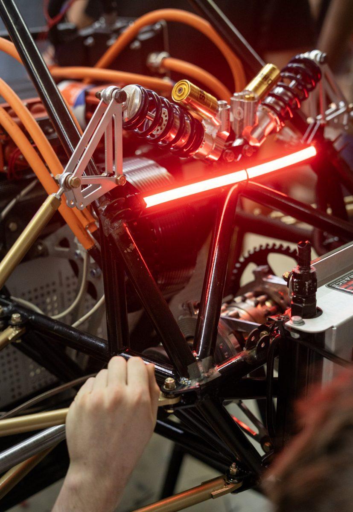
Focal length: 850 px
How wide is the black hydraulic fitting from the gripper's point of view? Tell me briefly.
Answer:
That'd be about 0.1 feet.
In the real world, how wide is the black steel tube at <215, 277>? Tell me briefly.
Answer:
Around 0.1 feet, I'd say.
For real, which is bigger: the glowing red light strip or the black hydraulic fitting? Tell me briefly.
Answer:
The glowing red light strip, in real size.
